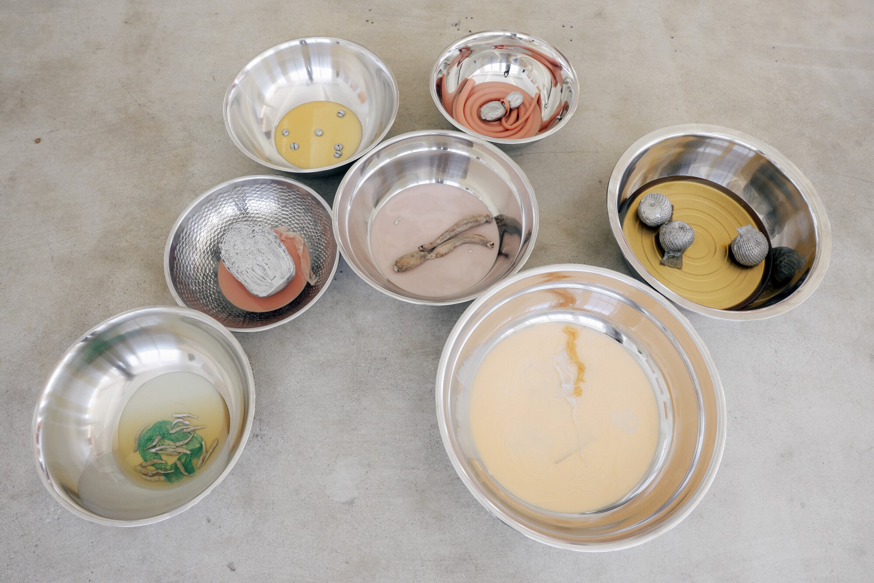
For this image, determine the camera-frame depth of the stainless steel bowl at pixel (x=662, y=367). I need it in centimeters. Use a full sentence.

Seen from the camera, the stainless steel bowl at pixel (x=662, y=367) lies at a depth of 74.7 centimetres.

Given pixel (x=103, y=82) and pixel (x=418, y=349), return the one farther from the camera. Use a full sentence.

Between pixel (x=103, y=82) and pixel (x=418, y=349), the one lying at greater depth is pixel (x=103, y=82).

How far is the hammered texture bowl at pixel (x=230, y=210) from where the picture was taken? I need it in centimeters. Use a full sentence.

The range from the camera to the hammered texture bowl at pixel (x=230, y=210) is 84.0 centimetres.

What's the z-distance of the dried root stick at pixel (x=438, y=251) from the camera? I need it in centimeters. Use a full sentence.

The depth at the dried root stick at pixel (x=438, y=251) is 83.2 centimetres.

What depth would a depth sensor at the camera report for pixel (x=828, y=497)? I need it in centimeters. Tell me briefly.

Looking through the camera, pixel (x=828, y=497) is about 77.4 centimetres away.

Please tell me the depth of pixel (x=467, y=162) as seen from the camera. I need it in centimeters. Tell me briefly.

Pixel (x=467, y=162) lies at roughly 86.8 centimetres from the camera.

